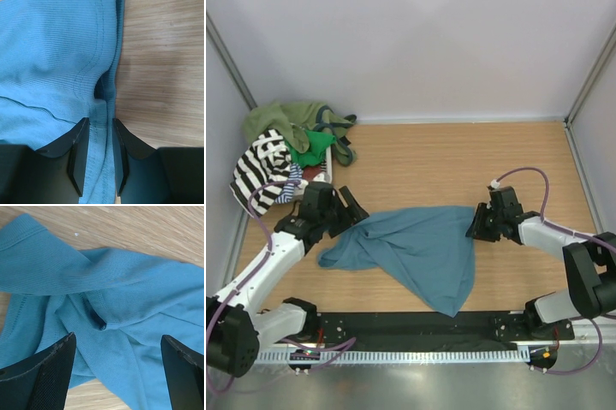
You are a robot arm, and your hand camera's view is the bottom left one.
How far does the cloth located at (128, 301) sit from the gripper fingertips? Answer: 12.3 centimetres.
